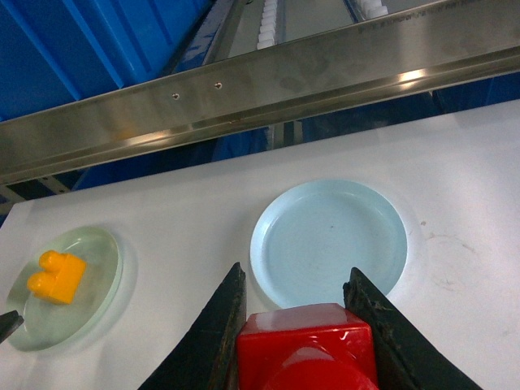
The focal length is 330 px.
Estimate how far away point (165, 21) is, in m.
0.47
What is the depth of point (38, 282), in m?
0.42
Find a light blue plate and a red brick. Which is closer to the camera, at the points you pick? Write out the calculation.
Light blue plate: pixel (329, 239), depth ≈ 39.9 cm
Red brick: pixel (308, 350), depth ≈ 7.0 cm
Compare the depths: 7.0 < 39.9
Closer: red brick
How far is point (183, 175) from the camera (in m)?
0.55
